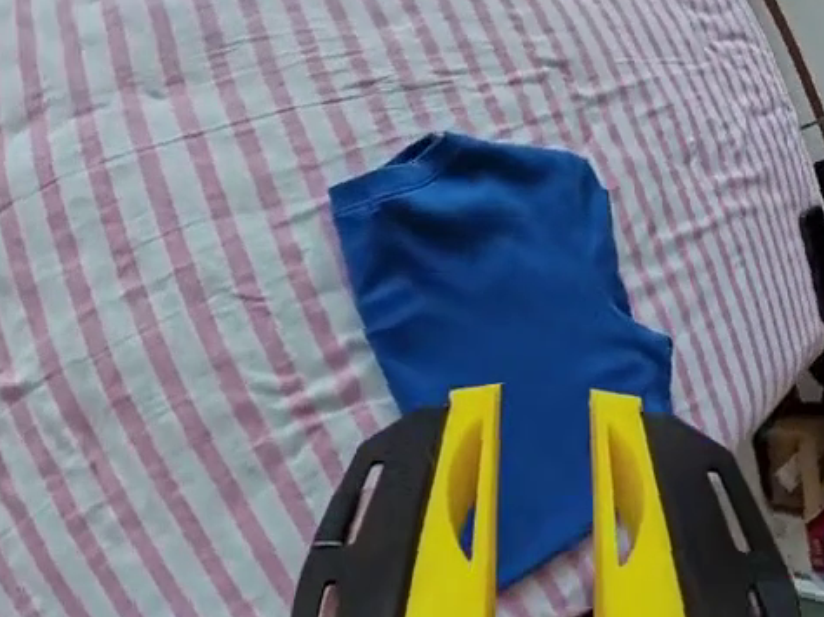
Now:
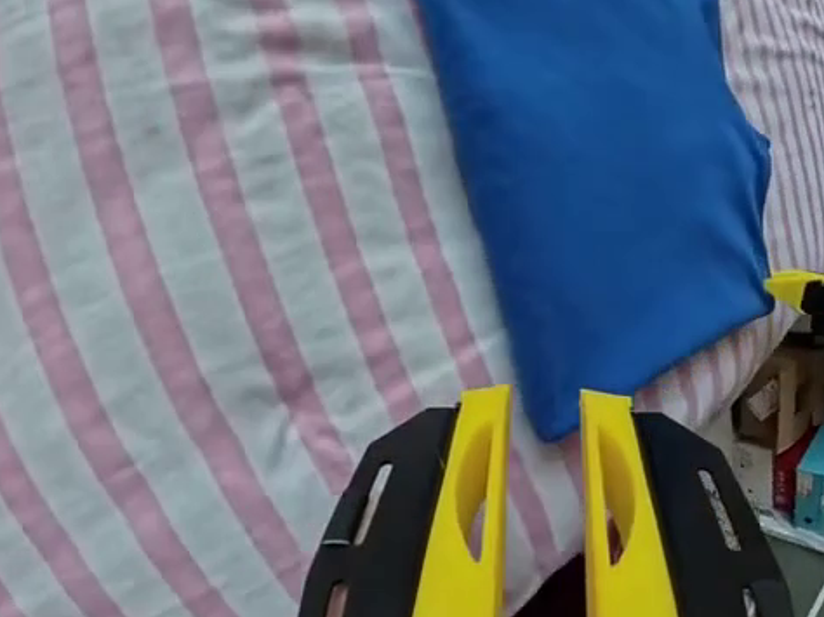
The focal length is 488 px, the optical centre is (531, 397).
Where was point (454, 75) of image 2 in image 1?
[407, 402]
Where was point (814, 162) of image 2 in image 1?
[743, 315]
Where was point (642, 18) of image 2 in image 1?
[539, 299]
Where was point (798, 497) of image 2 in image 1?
out of view
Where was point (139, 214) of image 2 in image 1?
[254, 511]
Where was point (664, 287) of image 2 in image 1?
[569, 488]
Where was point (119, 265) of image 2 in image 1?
[248, 535]
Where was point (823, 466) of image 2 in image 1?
out of view
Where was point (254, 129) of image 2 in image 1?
[303, 459]
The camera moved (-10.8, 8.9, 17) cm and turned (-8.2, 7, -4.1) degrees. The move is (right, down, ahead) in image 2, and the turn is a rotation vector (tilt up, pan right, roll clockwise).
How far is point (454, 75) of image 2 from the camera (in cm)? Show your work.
Match in image 1: (407, 402)
Lens distortion: too large to triangulate
Depth by eye: about 19.5 cm
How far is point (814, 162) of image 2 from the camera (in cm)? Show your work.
Match in image 1: (743, 315)
Lens distortion: too large to triangulate
Depth by eye: about 49.6 cm
